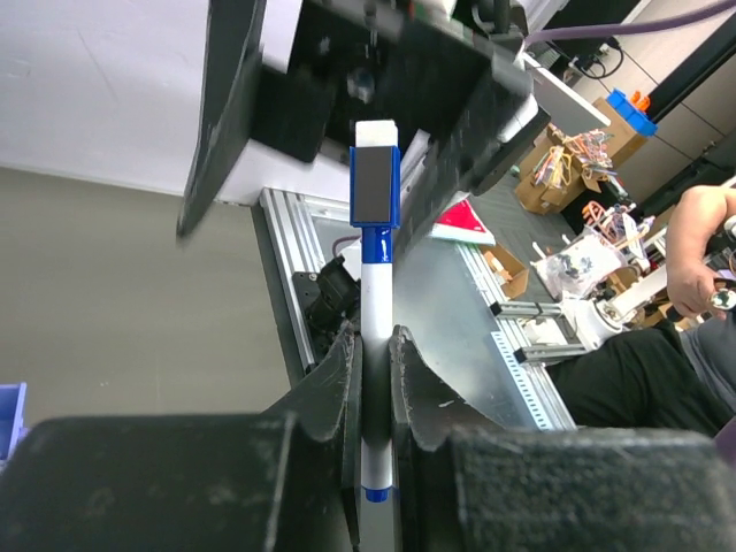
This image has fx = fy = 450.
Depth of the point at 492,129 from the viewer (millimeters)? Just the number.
196

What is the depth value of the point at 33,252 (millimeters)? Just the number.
583

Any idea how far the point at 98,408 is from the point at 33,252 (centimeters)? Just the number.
23.6

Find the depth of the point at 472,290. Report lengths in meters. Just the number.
1.079

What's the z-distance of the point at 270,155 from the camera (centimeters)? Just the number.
85.1

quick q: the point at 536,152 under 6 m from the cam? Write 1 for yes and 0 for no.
1

